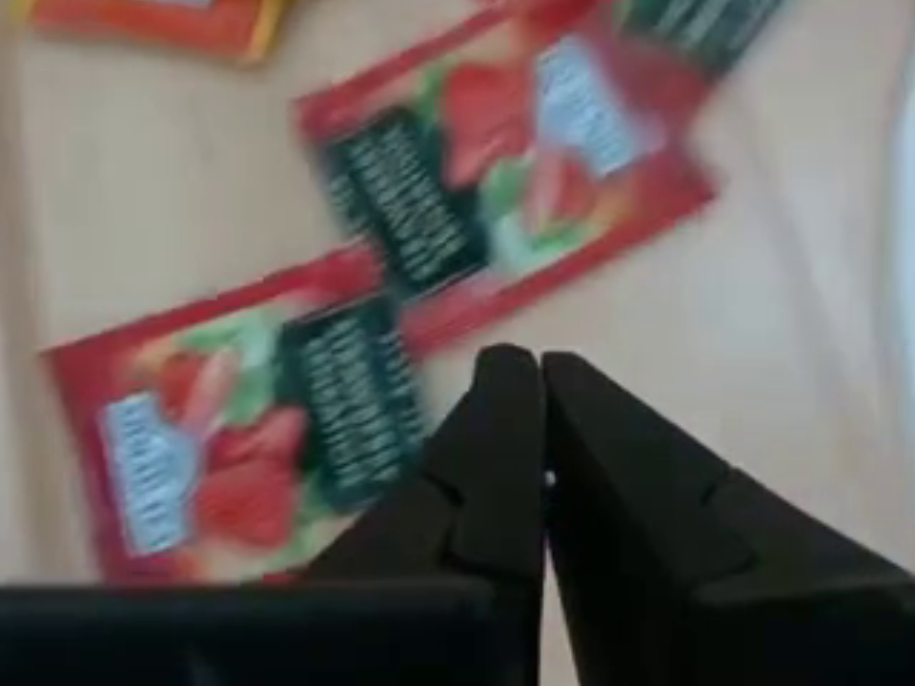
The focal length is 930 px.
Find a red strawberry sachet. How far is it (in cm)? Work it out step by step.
Pixel: (238, 395)
Edges: (85, 489), (412, 376)
Size in pixels = sqrt((412 - 85)**2 + (489 - 376)**2) = 346 px
Actual size ~ 7.0 cm
Distance = focal length * actual size / size in pixels = 930 * 7.0 / 346 = 18.8 cm
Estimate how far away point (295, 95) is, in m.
0.212
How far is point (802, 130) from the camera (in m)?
0.201
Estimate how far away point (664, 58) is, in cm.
20.6
